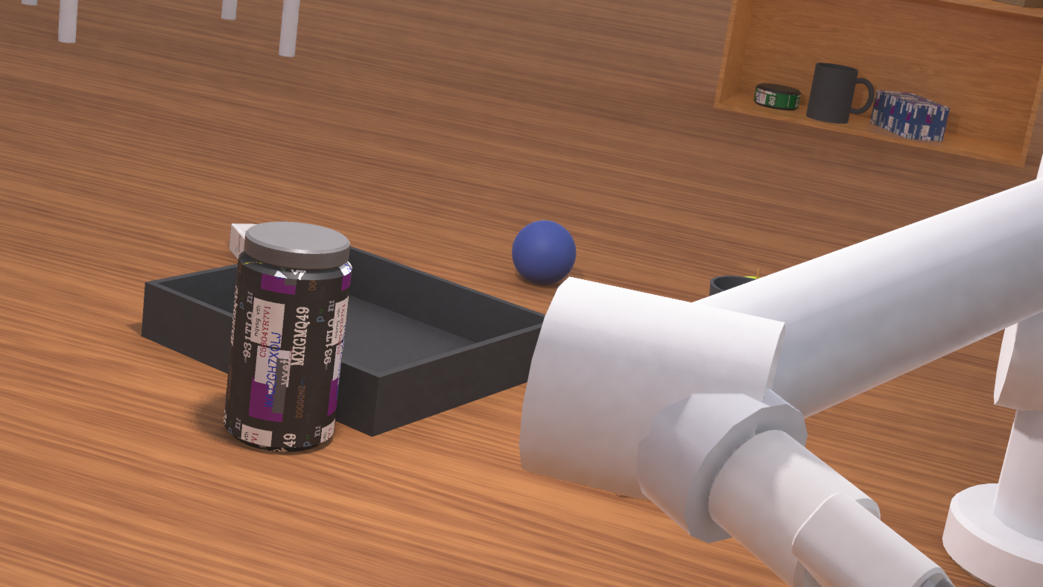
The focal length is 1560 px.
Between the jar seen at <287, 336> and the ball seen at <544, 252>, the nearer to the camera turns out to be the jar.
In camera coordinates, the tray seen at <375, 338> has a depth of 1.38 m.
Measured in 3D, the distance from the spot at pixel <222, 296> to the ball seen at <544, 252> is 0.36 m.
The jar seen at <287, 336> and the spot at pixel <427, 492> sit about 0.15 m from each other.
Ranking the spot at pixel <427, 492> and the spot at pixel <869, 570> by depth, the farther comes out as the spot at pixel <427, 492>.
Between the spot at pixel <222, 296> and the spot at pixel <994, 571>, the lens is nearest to the spot at pixel <994, 571>.
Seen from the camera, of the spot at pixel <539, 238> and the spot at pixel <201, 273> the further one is the spot at pixel <539, 238>.
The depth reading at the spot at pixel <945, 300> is 0.89 m.
